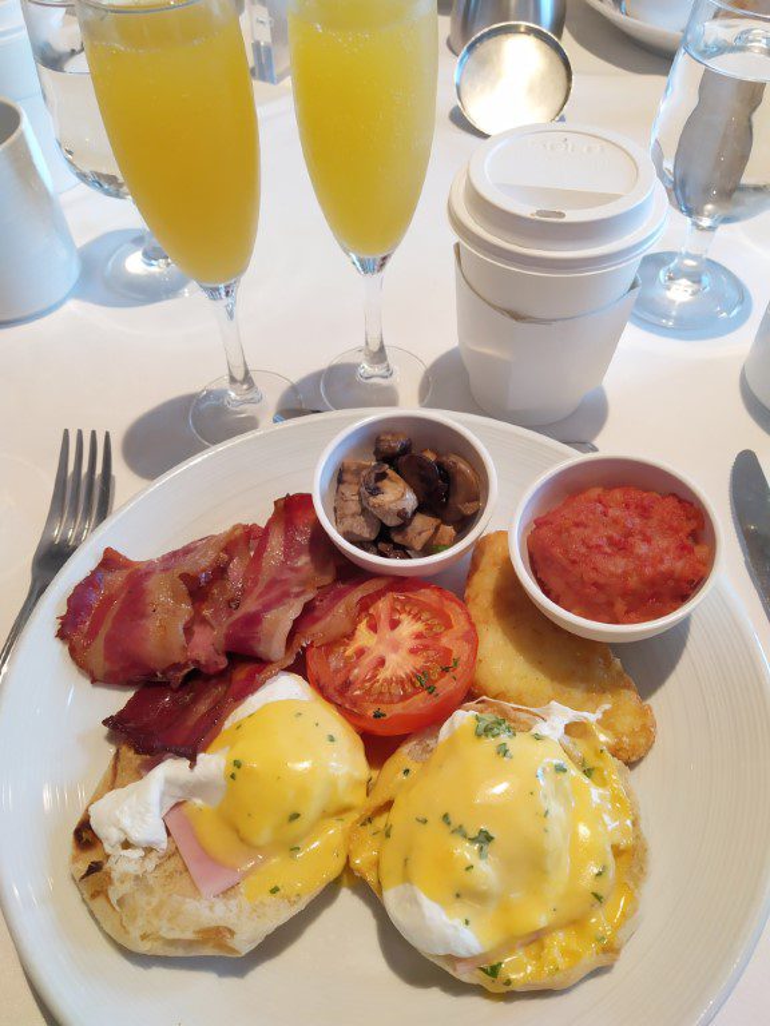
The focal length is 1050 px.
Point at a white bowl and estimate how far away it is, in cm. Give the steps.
Position in the image: (607, 477)
Endpoints: (522, 501), (714, 576)
Size in pixels = √((714 − 522)² + (576 − 501)²) = 206 px
Physical size ≈ 7.7 cm
Distance from the camera = focal length × physical size / size in pixels = 1050 × 7.7 / 206 = 39.2 cm
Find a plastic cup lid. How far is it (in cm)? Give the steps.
Position in the image: (559, 197)
Endpoints: (449, 197), (666, 199)
Size in pixels = √((666 − 449)² + (199 − 197)²) = 217 px
Physical size ≈ 8.3 cm
Distance from the camera = focal length × physical size / size in pixels = 1050 × 8.3 / 217 = 40.2 cm
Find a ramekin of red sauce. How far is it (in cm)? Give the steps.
Position in the image: (614, 545)
Endpoints: (509, 535), (715, 559)
Size in pixels = √((715 − 509)² + (559 − 535)²) = 207 px
Physical size ≈ 7.4 cm
Distance from the camera = focal length × physical size / size in pixels = 1050 × 7.4 / 207 = 37.5 cm
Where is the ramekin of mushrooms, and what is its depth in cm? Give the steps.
Position in the image: (405, 492)
Endpoints: (313, 498), (496, 485)
Size in pixels = √((496 − 313)² + (498 − 485)²) = 183 px
Physical size ≈ 7.0 cm
Distance from the camera = focal length × physical size / size in pixels = 1050 × 7.0 / 183 = 40.2 cm
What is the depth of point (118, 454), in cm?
47.7
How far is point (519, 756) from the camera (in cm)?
34.0
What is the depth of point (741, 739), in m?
0.36
